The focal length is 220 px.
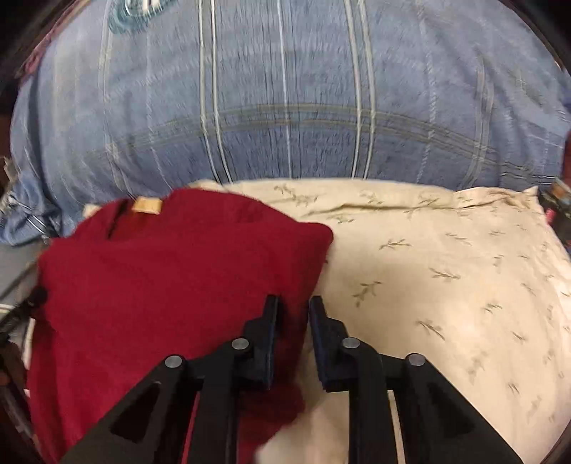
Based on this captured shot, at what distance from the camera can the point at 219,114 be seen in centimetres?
15.9

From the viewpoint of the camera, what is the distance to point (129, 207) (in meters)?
0.211

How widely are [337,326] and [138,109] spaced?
253mm

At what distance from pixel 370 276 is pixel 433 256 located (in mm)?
56

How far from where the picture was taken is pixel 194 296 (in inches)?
4.93

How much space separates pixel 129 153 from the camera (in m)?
0.177

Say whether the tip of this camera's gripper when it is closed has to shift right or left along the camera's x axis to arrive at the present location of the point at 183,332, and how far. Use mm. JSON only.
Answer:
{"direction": "left", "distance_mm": 63}

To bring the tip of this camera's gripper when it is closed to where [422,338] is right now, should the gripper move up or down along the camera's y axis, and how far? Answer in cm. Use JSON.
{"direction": "down", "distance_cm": 2.1}

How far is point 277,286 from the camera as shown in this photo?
12.8 cm

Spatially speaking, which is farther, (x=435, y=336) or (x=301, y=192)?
(x=301, y=192)

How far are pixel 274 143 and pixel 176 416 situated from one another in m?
0.189

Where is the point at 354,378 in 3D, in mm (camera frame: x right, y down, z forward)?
(23, 48, 64)

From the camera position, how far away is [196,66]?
0.136 m

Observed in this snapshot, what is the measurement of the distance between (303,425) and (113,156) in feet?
0.985

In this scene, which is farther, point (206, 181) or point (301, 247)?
point (206, 181)

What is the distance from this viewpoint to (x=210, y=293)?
127mm

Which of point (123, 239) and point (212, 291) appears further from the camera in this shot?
point (123, 239)

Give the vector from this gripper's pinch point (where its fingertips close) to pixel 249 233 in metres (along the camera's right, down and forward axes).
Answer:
(-0.028, -0.043, 0.023)

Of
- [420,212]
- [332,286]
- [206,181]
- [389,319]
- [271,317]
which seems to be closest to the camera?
[271,317]

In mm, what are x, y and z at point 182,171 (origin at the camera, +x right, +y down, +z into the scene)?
(-104, -70, 190)

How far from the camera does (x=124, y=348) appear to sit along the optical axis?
0.332 ft

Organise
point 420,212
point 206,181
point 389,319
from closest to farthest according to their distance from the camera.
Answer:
point 389,319 < point 420,212 < point 206,181

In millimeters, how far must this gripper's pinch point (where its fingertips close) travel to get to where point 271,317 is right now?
34

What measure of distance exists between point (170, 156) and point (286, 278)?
0.538 ft

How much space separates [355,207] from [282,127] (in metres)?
0.093

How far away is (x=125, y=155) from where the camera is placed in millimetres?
178

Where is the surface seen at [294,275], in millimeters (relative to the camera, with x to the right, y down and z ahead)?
(4, 19, 131)
